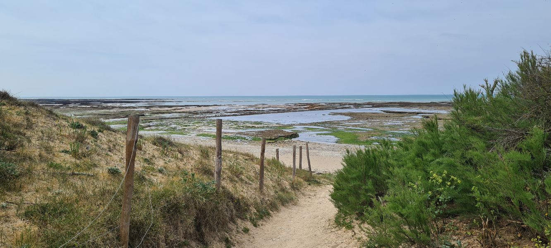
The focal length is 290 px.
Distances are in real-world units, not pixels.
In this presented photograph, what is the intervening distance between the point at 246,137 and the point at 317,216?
23.6m

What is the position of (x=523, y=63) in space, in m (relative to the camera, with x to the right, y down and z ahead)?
(4.75, -1.16, 5.64)

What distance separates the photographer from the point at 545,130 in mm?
4465

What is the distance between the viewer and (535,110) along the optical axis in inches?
187

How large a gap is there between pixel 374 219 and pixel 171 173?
678 cm

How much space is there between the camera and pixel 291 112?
7488cm

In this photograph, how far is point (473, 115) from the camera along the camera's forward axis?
632 cm

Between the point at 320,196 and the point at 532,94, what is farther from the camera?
the point at 320,196

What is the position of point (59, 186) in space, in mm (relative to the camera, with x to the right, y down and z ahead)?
(-4674, 1358, 6391)

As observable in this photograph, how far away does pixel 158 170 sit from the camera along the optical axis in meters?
9.66

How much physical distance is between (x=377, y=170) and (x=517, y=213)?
4273 mm

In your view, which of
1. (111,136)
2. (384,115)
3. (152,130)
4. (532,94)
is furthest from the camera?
(384,115)

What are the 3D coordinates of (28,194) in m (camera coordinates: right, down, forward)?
(-4.88, 1.39, 5.84)

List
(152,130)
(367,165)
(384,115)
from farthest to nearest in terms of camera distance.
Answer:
(384,115), (152,130), (367,165)

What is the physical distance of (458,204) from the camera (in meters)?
4.98

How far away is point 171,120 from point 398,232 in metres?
49.1

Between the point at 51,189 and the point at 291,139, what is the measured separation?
2642 centimetres

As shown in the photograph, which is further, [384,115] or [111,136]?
[384,115]

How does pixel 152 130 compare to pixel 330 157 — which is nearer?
pixel 330 157

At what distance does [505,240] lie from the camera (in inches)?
156

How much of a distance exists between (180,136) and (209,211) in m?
26.4

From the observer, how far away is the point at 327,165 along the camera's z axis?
21.6 meters

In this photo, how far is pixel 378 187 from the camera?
7891mm
